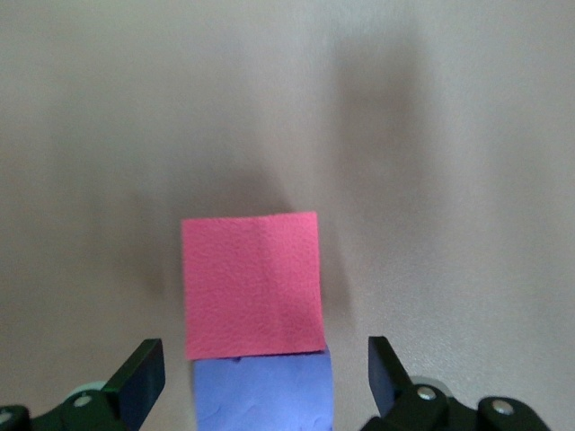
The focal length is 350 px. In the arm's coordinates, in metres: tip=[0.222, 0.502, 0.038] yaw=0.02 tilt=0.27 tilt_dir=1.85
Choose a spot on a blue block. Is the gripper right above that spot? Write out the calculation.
Blue block: pixel (282, 392)
Going straight down, the gripper lands at: (266, 343)
Offset right in the image ≈ 0.009 m
Offset up in the image ≈ -0.014 m
Image right, in the arm's axes = (cos(yaw), sin(yaw)) = (cos(0.02), sin(0.02)) = (1.000, 0.020)
Image up, in the arm's axes = (-sin(yaw), cos(yaw)) = (-0.020, 1.000)
Move = offset right · image right + offset up · image up = 0.009 · (1.000, 0.020) + (-0.014) · (-0.020, 1.000) = (0.009, -0.014) m
New position = tip + move = (0.222, 0.502) + (0.009, -0.014) = (0.231, 0.488) m
Distance to move = √(0.009² + (-0.014)²) = 0.017 m
Lined up (within 0.02 m)? 0.017 < 0.02, so yes
